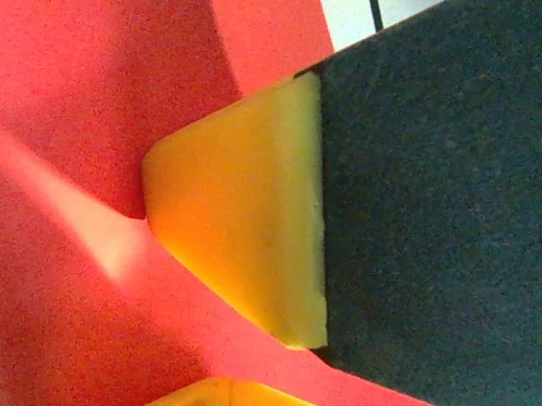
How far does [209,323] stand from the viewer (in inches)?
3.69

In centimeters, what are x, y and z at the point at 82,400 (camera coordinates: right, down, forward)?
(-3.0, 3.1, 7.5)

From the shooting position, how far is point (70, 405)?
2.91 inches

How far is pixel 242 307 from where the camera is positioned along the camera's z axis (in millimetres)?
67

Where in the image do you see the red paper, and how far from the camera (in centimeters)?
(56, 108), 7.5 centimeters

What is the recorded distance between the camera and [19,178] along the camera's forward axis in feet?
0.231

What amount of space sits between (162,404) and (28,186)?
0.132 feet

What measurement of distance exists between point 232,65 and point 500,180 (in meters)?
0.062

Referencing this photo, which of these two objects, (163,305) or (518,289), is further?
(163,305)

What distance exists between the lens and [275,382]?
0.345ft

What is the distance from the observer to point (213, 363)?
0.094 m

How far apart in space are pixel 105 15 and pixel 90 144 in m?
0.022

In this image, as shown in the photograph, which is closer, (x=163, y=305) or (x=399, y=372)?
(x=399, y=372)

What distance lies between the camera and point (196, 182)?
70 millimetres

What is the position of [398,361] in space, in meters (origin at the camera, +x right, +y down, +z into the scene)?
(0.015, 0.018, 0.059)

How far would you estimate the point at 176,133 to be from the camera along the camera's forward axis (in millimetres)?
74
